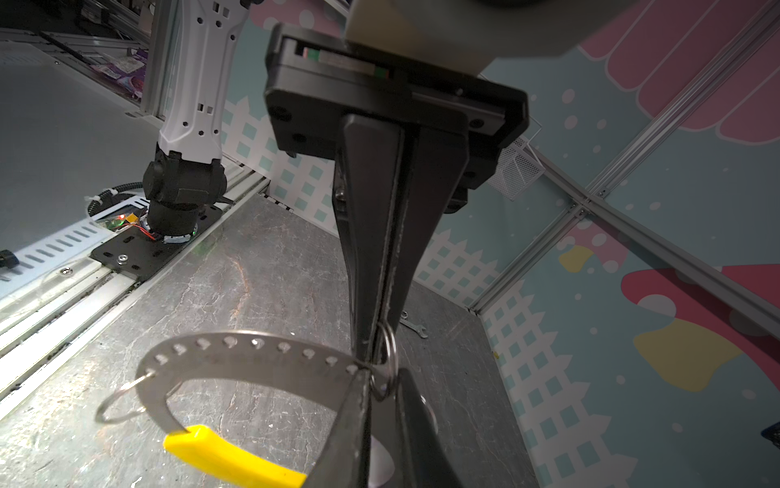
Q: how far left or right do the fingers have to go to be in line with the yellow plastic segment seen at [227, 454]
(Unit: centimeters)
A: left 6.3cm
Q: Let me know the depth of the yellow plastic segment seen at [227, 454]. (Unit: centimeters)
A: 11.3cm
